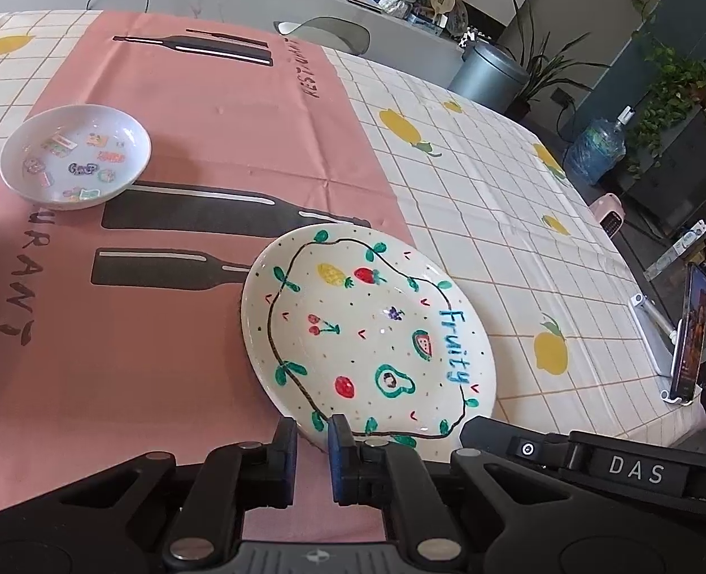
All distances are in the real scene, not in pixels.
* **point (584,116) / point (670,230) distance:** 157 centimeters.
* **3D distance between point (262,70) and point (262,145):** 15 centimeters.
* **point (256,354) distance to camera:** 17 centimeters.
* **depth of point (584,116):** 216 centimeters.
* **nearer to lens (point (33,509) / point (670,230)):** Point (33,509).
* **point (549,47) distance from point (33,509):** 235 centimeters.
